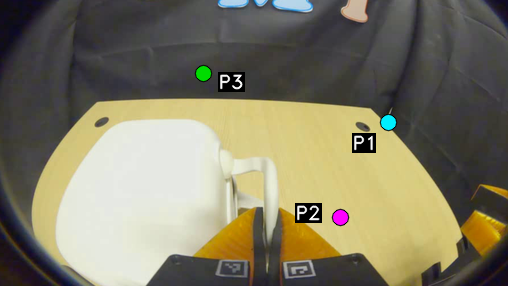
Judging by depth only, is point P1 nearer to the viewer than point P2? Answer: no
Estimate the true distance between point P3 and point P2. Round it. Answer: 84 cm
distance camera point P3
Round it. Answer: 79 cm
